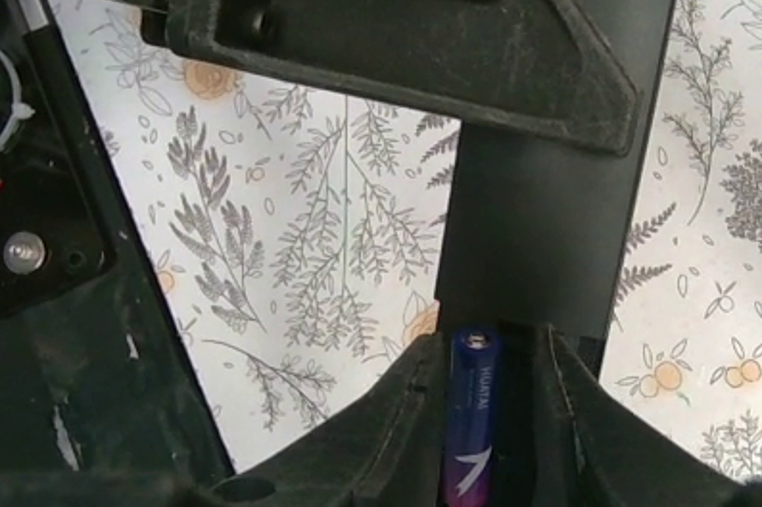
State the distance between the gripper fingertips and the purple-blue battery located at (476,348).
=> About 0.005 m straight-line.
